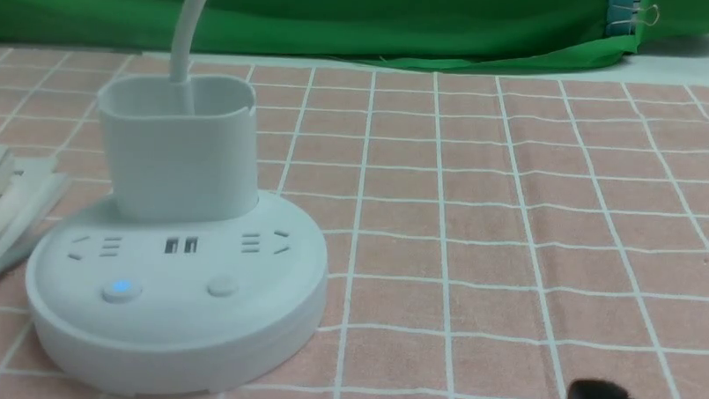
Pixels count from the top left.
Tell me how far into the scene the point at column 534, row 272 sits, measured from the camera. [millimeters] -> 408 millimeters, roughly.
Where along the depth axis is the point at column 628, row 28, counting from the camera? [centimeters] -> Its depth is about 64.5 centimeters.
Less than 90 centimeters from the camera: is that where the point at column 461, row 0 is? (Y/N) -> Y
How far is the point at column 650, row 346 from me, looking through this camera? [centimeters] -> Somewhere near 36.1 centimeters.
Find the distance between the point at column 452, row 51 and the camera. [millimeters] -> Approximately 661 millimeters.
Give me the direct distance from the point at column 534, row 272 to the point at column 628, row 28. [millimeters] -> I'd say 322 millimeters.
